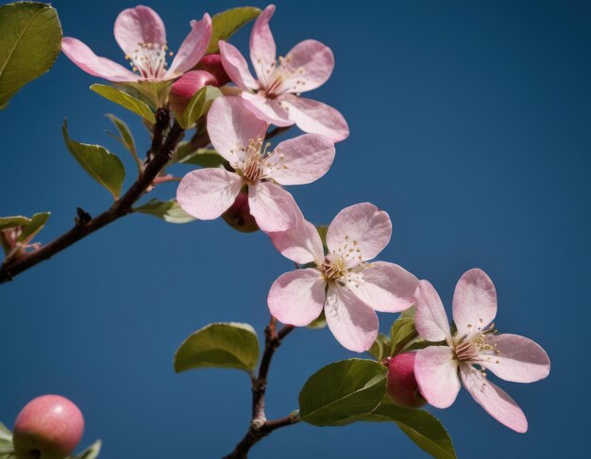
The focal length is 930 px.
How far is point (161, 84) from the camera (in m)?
0.227
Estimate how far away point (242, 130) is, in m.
0.223
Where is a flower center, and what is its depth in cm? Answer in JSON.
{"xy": [149, 59], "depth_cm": 24.7}
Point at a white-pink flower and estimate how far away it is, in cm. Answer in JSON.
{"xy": [473, 350], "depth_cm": 23.0}
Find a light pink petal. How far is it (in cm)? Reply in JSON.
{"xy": [262, 45], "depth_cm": 25.5}
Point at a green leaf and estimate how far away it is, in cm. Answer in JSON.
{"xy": [343, 392], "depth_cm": 21.5}
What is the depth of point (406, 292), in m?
0.221
